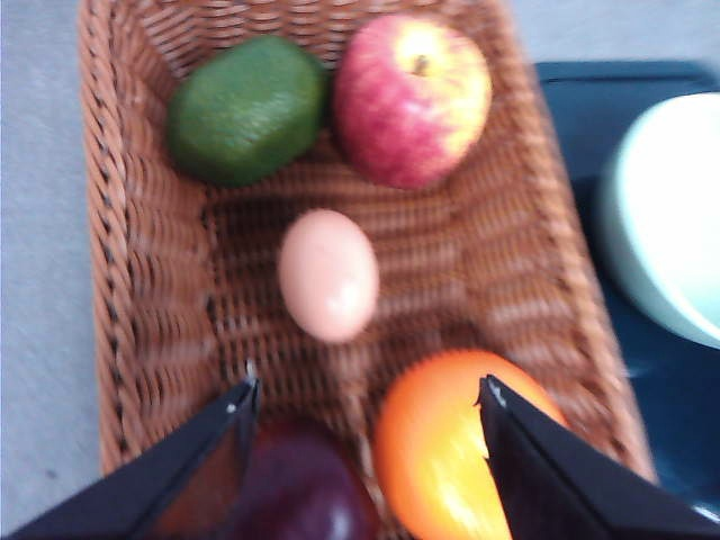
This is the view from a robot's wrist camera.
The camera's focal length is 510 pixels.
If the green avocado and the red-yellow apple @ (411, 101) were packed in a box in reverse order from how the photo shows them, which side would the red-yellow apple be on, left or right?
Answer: left
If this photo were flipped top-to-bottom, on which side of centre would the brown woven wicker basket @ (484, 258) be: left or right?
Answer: right
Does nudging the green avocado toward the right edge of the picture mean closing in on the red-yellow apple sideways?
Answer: yes
